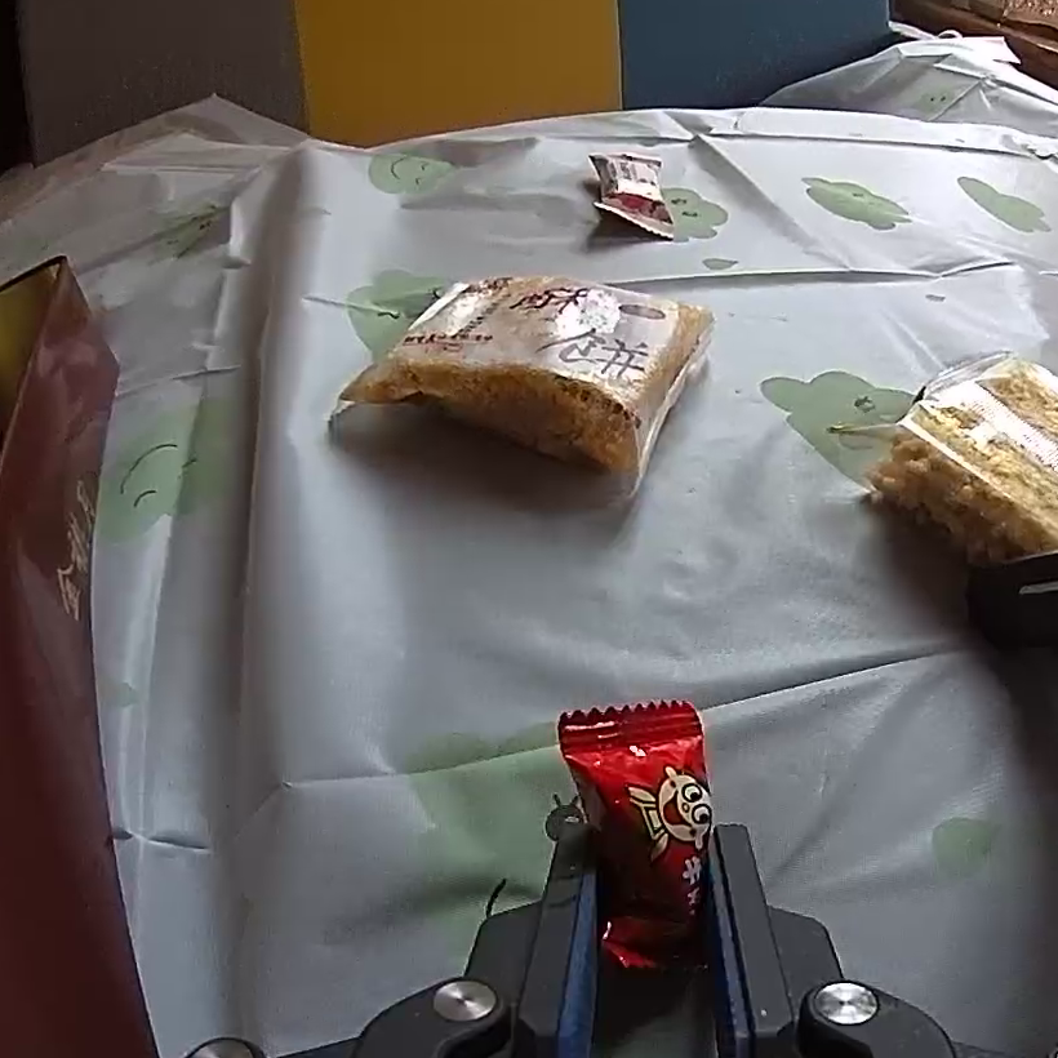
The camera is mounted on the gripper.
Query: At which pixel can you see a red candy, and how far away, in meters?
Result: [648, 836], 0.10 m
